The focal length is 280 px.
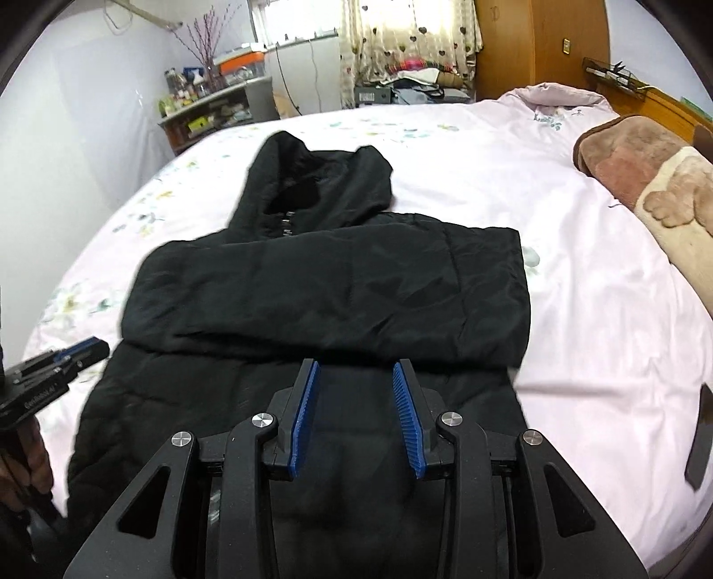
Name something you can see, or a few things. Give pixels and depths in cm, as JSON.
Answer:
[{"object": "jacket", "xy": [214, 401], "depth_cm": 21.2}]

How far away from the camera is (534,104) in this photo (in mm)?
742

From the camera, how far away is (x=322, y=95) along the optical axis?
1545 millimetres

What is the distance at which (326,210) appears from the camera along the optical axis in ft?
1.124

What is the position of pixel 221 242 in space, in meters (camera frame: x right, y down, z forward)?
(-0.193, -0.081, 0.357)

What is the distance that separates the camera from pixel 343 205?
1.100 ft

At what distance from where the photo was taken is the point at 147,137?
3.665ft

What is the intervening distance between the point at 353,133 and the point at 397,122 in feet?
0.573

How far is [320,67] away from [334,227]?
1.834 meters

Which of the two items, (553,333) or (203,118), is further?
(203,118)

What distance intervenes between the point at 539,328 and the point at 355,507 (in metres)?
0.241

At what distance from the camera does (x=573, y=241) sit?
305mm

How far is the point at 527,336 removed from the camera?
0.663 ft

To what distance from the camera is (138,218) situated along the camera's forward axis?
508mm

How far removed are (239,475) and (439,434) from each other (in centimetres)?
5.4

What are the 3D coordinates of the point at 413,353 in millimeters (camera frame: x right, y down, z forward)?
(45, 42, 205)

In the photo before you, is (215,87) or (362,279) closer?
(362,279)

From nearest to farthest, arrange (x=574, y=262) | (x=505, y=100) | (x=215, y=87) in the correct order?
(x=574, y=262), (x=505, y=100), (x=215, y=87)
